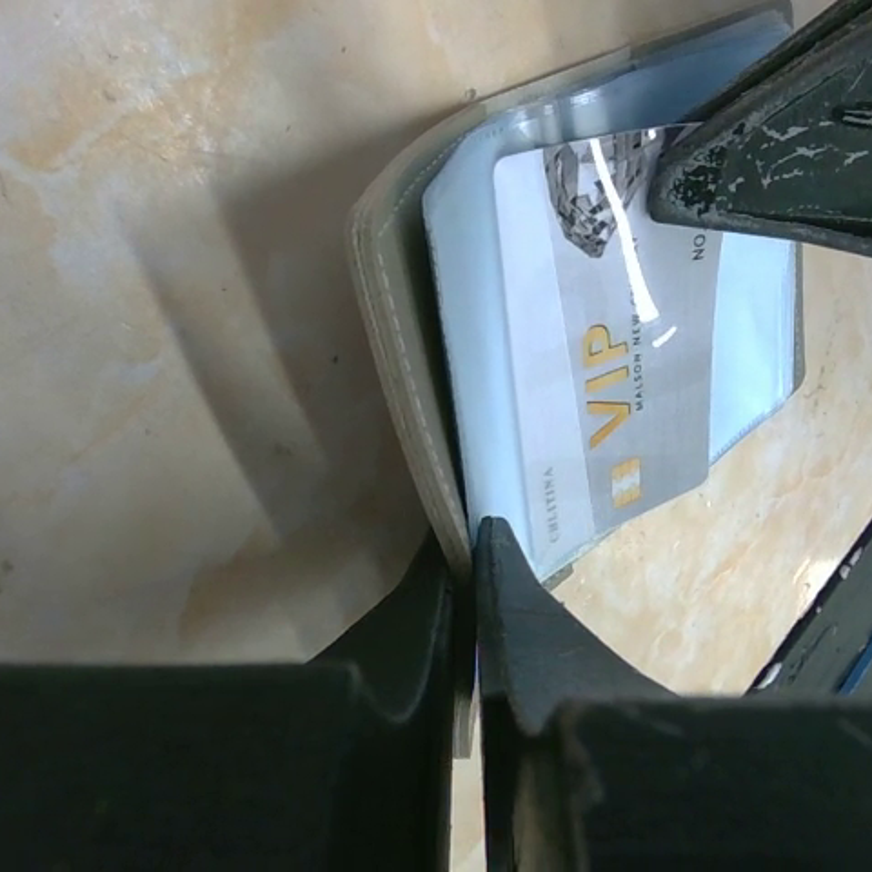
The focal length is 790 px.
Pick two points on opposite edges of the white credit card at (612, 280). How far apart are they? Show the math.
Real size ≈ 8.2 cm
Edges: (598, 139), (636, 515)
Size in pixels = sqrt((636 - 598)^2 + (515 - 139)^2) = 378 px
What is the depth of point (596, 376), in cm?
15.9
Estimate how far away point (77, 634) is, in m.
0.111
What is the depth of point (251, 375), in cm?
12.0
